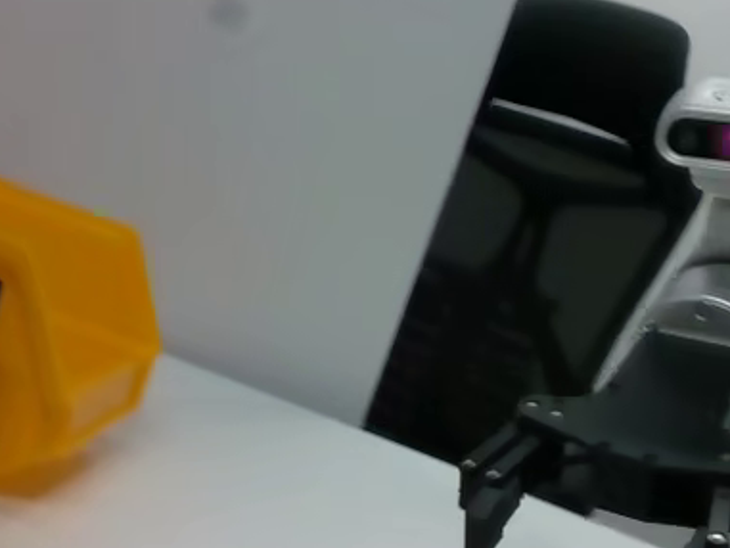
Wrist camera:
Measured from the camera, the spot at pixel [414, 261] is 871mm away.
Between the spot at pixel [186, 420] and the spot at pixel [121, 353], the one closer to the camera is the spot at pixel [121, 353].
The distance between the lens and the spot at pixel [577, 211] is 1784mm.
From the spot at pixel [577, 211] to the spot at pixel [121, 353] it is 1254mm.
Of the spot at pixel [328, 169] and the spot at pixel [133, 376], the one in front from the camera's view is the spot at pixel [133, 376].
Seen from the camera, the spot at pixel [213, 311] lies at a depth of 887mm.
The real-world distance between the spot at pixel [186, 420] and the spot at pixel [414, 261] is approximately 230mm.
